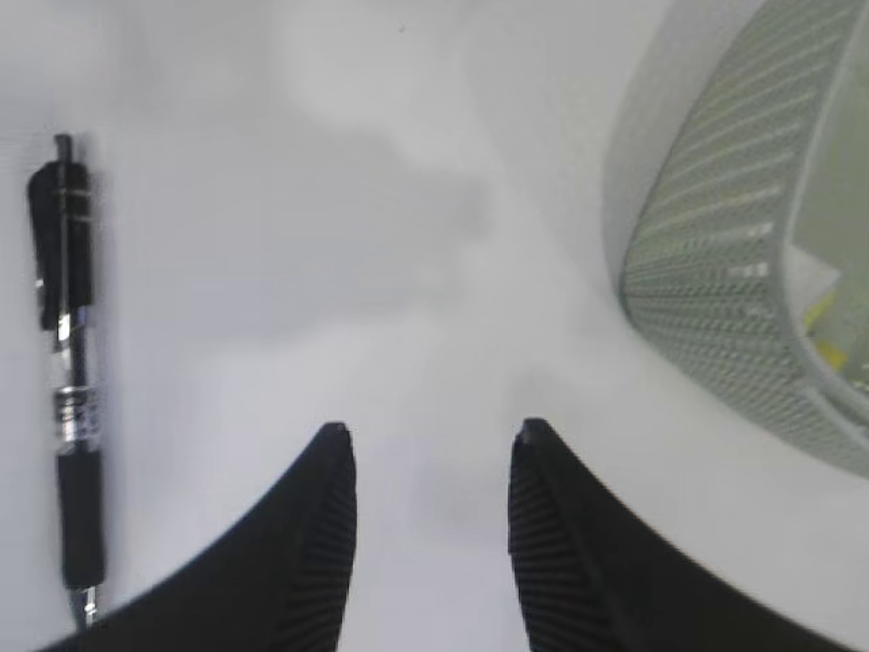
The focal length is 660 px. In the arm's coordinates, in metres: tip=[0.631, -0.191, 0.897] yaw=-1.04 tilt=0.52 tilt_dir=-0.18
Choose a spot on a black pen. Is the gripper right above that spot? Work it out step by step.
Black pen: pixel (59, 189)
Where the gripper would land: (311, 364)
Offset right in the image ≈ -0.072 m
Offset up in the image ≈ 0.055 m
Image right, in the arm's axes = (cos(yaw), sin(yaw)) = (cos(-1.04), sin(-1.04)) = (0.506, -0.862)
Image up, in the arm's axes = (-sin(yaw), cos(yaw)) = (0.862, 0.506)
Move = offset right · image right + offset up · image up = -0.072 · (0.506, -0.862) + 0.055 · (0.862, 0.506) = (0.011, 0.090) m
Goal = tip + move = (0.631, -0.191) + (0.011, 0.090) = (0.642, -0.101) m
Distance to move = √(0.011² + 0.090²) = 0.091 m
Lined up (within 0.02 m)? 0.091 ≥ 0.02, so no
